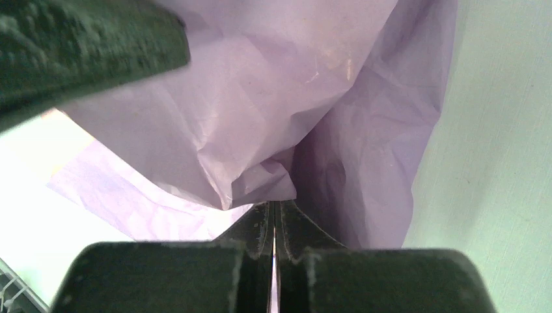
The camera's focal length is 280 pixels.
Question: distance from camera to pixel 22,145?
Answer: 0.32 m

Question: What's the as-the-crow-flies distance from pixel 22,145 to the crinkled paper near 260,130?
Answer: 0.36 m

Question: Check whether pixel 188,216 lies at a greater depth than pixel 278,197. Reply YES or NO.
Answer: YES

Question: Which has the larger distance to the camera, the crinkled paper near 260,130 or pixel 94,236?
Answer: Pixel 94,236

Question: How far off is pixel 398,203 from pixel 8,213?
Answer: 0.47 m

